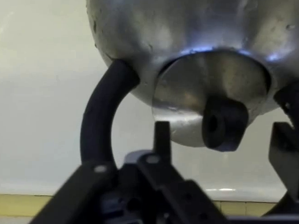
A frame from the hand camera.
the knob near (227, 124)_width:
0.8 inches
